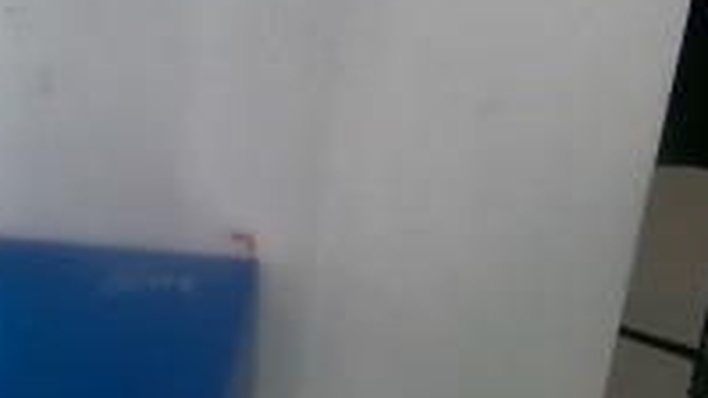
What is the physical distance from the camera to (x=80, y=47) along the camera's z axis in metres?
0.269

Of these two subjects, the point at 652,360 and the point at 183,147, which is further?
the point at 652,360

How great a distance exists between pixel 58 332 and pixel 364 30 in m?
0.143

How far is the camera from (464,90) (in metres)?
0.279

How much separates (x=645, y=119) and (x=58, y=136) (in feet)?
0.692

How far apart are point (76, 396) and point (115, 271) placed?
7.9cm

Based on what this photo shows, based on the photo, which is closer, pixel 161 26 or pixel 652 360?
pixel 161 26

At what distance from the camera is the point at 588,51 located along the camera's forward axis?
276mm

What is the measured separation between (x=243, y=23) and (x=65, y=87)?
70 mm

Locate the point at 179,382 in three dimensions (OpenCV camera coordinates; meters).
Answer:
(-0.050, 0.052, 0.214)

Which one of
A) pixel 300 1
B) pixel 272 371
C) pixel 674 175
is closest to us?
pixel 300 1

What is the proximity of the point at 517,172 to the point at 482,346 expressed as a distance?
0.236 feet

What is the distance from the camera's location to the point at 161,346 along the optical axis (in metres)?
0.230

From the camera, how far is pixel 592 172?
0.951ft

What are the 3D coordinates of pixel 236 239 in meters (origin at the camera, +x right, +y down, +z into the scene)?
(-0.046, 0.016, 0.295)

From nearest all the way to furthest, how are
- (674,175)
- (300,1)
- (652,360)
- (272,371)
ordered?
(300,1)
(272,371)
(674,175)
(652,360)

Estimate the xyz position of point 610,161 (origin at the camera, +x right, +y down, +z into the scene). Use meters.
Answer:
(0.089, -0.013, 0.289)

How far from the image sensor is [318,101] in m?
0.278

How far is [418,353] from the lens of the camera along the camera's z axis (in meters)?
0.313

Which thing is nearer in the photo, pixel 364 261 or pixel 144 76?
pixel 144 76

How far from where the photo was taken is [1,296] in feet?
0.806

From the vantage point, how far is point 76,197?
0.288 m

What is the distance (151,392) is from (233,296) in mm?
63
